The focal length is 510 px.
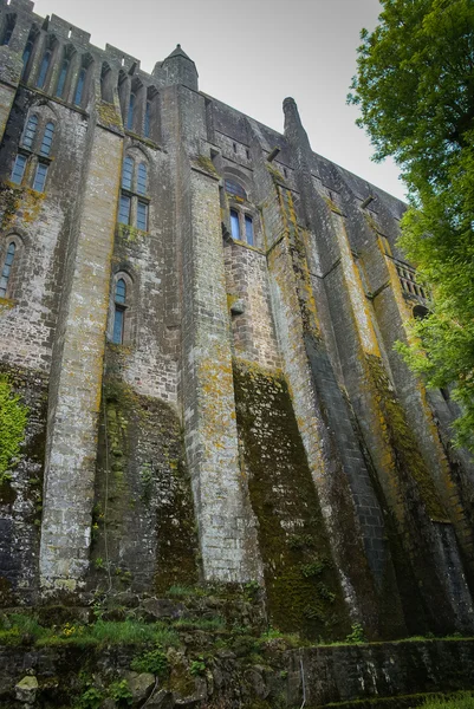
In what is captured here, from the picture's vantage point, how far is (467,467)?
14203mm

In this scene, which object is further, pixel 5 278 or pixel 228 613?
pixel 5 278

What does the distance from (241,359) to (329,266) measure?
6.44 metres

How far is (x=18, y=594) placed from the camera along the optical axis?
8.17m

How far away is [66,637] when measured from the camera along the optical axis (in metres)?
7.21

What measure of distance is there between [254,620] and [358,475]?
4082mm

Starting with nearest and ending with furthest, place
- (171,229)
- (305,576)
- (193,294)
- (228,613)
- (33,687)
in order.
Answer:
(33,687)
(228,613)
(305,576)
(193,294)
(171,229)

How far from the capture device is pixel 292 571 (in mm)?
10891

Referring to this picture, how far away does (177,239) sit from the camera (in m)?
15.6

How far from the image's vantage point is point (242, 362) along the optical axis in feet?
47.9

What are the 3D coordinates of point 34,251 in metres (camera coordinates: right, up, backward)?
(-5.03, 2.57, -12.76)

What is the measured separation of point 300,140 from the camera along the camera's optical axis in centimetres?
2427

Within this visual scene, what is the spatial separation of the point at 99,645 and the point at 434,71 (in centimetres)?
1159

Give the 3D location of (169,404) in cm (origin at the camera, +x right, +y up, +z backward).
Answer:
(-165, -123, -1255)

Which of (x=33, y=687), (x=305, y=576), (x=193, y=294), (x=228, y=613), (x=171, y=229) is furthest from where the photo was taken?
(x=171, y=229)

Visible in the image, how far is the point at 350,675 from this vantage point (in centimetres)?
798

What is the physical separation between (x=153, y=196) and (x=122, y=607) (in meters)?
12.3

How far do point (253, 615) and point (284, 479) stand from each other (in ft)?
11.8

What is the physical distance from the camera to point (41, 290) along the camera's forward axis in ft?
40.2

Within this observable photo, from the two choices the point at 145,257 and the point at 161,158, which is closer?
the point at 145,257

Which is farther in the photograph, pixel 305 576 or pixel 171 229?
pixel 171 229

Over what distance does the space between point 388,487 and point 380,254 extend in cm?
1010

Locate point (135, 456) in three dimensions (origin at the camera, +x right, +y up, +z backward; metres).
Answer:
(-2.18, -2.20, -11.02)
